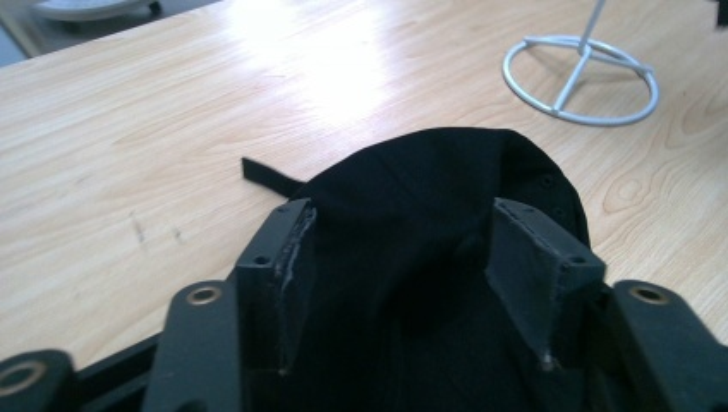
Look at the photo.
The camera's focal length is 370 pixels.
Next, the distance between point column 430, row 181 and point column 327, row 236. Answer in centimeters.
6.0 centimetres.
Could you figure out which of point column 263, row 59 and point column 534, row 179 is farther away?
Point column 263, row 59.
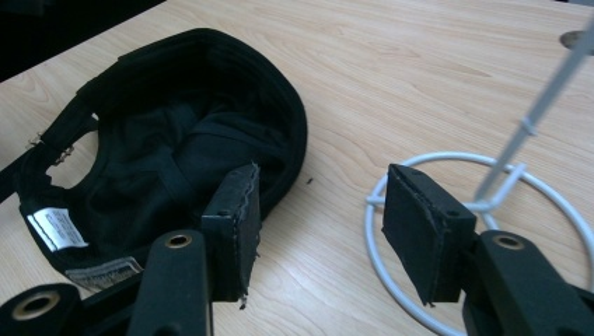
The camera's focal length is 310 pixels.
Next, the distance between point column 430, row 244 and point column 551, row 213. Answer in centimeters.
18.5 centimetres.
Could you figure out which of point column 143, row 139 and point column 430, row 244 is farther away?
Point column 143, row 139.
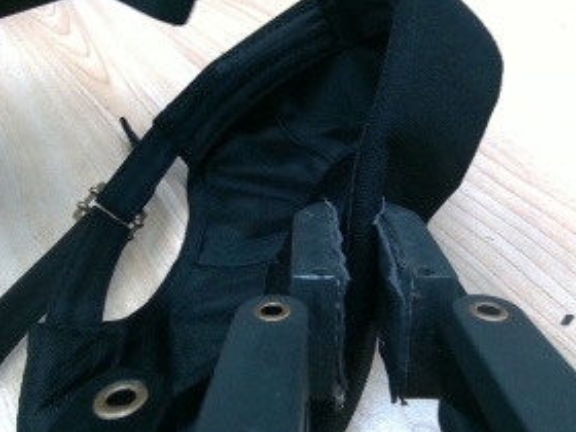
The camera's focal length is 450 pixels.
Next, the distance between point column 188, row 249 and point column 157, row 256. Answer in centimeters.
1.7 centimetres.
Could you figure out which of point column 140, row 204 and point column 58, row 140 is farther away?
Point column 58, row 140.
